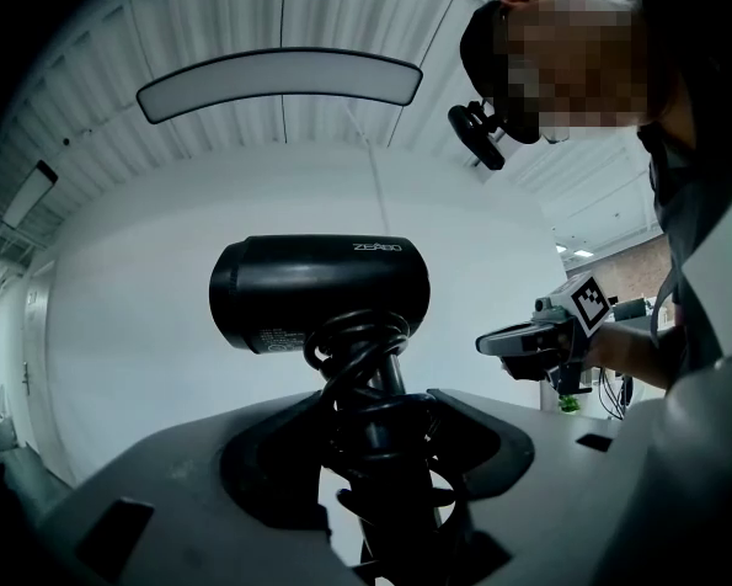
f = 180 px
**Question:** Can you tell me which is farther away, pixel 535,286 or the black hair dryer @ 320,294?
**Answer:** It would be pixel 535,286.

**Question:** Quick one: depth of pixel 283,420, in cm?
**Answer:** Depth: 6.5 centimetres.

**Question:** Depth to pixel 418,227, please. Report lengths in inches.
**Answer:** Roughly 38.5 inches.

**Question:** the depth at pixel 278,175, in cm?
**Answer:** Maybe 90.9 centimetres.

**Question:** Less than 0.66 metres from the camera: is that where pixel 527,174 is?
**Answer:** No

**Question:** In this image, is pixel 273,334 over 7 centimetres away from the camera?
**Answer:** Yes

